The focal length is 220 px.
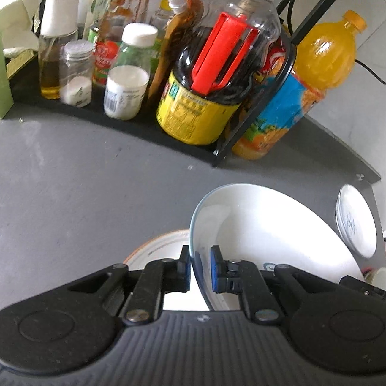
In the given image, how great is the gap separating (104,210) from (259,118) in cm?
23.3

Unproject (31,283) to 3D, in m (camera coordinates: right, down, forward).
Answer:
(-0.172, 0.093, 0.171)

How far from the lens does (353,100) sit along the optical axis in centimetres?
36.9

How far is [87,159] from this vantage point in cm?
25.8

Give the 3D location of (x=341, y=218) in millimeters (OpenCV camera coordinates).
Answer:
(302, 51, 374)

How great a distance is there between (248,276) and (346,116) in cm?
52.7

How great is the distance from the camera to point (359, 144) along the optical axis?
1.542ft

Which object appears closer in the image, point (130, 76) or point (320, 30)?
point (320, 30)

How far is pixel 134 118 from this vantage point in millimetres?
300

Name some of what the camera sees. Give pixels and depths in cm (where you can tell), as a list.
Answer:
- grey counter [56, 193]: 22.4 cm
- orange-rimmed plate [160, 249]: 21.6 cm
- white deep plate [264, 232]: 20.7 cm
- black wire rack [145, 124]
- logo plate [356, 226]: 41.2 cm

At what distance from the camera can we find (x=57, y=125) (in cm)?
26.0

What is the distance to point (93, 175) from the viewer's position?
0.252 metres

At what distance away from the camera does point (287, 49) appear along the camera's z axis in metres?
0.182

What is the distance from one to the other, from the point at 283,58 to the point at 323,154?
0.348 m

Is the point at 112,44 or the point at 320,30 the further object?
the point at 112,44

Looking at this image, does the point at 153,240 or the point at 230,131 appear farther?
the point at 230,131

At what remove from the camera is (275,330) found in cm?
5.0

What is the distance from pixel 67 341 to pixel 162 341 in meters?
0.027
